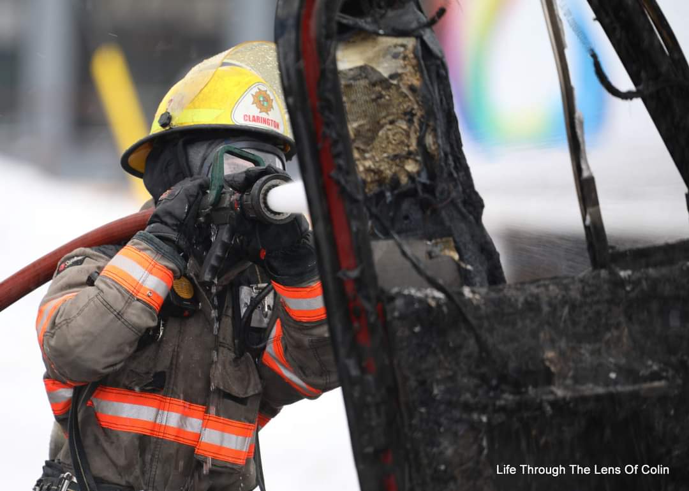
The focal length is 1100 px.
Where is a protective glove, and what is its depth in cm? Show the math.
Location: (275, 238)
Edges: (238, 172), (302, 282)
Span in the image = √((302 − 238)² + (282 − 172)²) = 127 px
Physical span ≈ 20.0 cm
Depth = focal length × physical span / span in the image = 1100 × 20.0 / 127 = 173.2 cm
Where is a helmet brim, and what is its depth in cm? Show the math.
Location: (146, 143)
Edges: (122, 153), (291, 138)
Span in the image = √((291 − 122)² + (153 − 138)²) = 170 px
Physical span ≈ 30.8 cm
Depth = focal length × physical span / span in the image = 1100 × 30.8 / 170 = 199.3 cm
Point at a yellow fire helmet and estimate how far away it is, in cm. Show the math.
Location: (222, 102)
Edges: (122, 155), (279, 78)
Span in the image = √((279 − 122)² + (155 − 78)²) = 175 px
Physical span ≈ 31.4 cm
Depth = focal length × physical span / span in the image = 1100 × 31.4 / 175 = 197.4 cm
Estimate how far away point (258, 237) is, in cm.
169.5
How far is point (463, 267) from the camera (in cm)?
116.5
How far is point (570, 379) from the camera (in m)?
1.117
